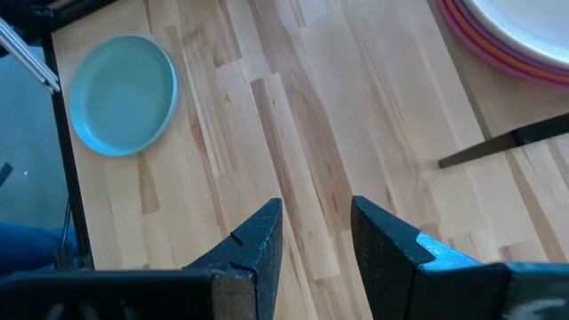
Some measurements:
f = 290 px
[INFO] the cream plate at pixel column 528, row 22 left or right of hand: Right
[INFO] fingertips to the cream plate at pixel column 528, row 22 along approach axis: 4 in
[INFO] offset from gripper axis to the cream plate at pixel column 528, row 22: Right: 5 in, up: 3 in
